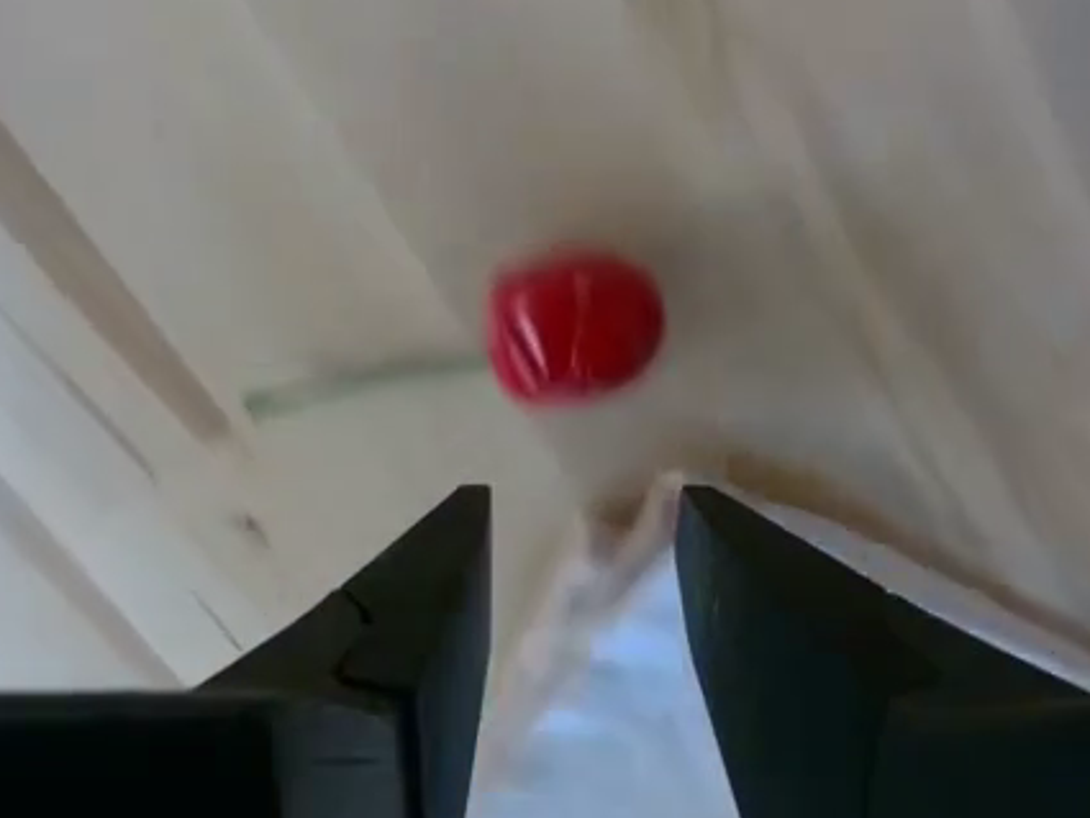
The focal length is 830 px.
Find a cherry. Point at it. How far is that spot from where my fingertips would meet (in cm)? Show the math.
Where the fingertips would meet: at (602, 533), depth ≈ 11.0 cm
Cherry: at (573, 324), depth ≈ 12.4 cm
Forward = object depth − fingertip depth = 12.4 − 11.0 = 1.4 cm
Right of the fingertips ≈ -0.3 cm
Down from the fingertips ≈ -2.9 cm
Total distance = √(forward² + right² + down²) = √(1.4² + (-0.3)² + (-2.9)²) = 3.2 cm
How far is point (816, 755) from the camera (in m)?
0.068
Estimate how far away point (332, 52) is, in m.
0.128
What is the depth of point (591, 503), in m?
0.147
